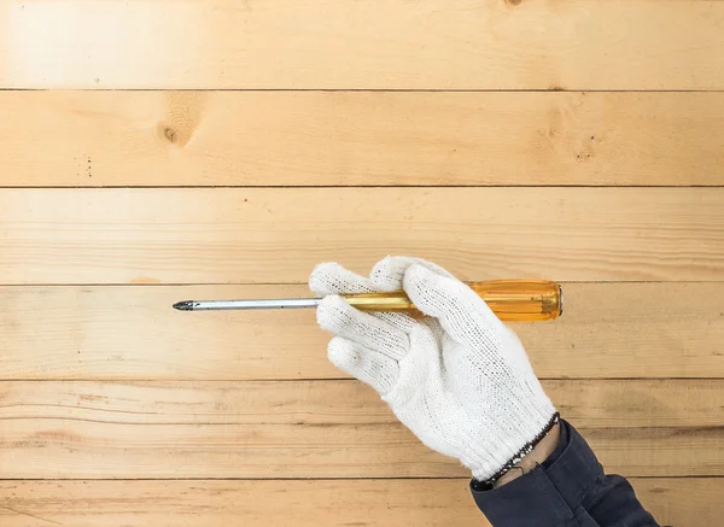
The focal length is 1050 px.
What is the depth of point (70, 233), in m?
0.85
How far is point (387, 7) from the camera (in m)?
0.85
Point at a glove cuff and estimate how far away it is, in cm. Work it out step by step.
Location: (518, 455)
Edges: (480, 486), (560, 417)
Size in pixels = sqrt((560 - 480)**2 + (486 - 417)**2) = 106 px
Real size ~ 7.3 cm
Distance from the camera = focal length * real size / size in pixels = 1050 * 7.3 / 106 = 72.3 cm
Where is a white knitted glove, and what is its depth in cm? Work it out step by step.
Location: (439, 363)
Edges: (321, 264), (531, 445)
Size in pixels = sqrt((531 - 321)**2 + (445 - 264)**2) = 277 px
Real size ~ 19.3 cm
Distance from the camera = focal length * real size / size in pixels = 1050 * 19.3 / 277 = 73.2 cm
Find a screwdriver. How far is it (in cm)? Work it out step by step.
Location: (398, 302)
Edges: (174, 305), (561, 298)
Size in pixels = sqrt((561 - 174)**2 + (305 - 298)**2) = 387 px
Real size ~ 26.8 cm
Distance from the camera = focal length * real size / size in pixels = 1050 * 26.8 / 387 = 72.7 cm
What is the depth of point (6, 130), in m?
0.85
